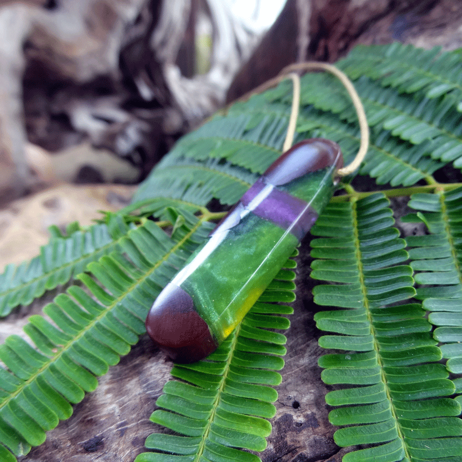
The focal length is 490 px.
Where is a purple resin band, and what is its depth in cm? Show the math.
Pixel: (282, 210)
Opposite edges: (247, 191), (311, 225)
Apparent span = √((311 − 247)² + (225 − 191)²) = 72 px
Real span ≈ 1.3 cm
Distance = focal length × real span ÷ apparent span = 490 × 1.3 ÷ 72 = 8.8 cm
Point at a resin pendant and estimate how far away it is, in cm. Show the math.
Pixel: (244, 252)
Opposite edges: (166, 351), (332, 141)
Apparent span = √((332 − 166)² + (351 − 141)²) = 268 px
Real span ≈ 4.7 cm
Distance = focal length × real span ÷ apparent span = 490 × 4.7 ÷ 268 = 8.6 cm
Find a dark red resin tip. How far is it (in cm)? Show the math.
Pixel: (178, 327)
Opposite edges: (159, 295), (199, 359)
Apparent span = √((199 − 159)² + (359 − 295)²) = 75 px
Real span ≈ 1.2 cm
Distance = focal length × real span ÷ apparent span = 490 × 1.2 ÷ 75 = 7.8 cm
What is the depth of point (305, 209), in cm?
9.1
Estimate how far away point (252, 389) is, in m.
0.08
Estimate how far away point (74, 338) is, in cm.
8.4
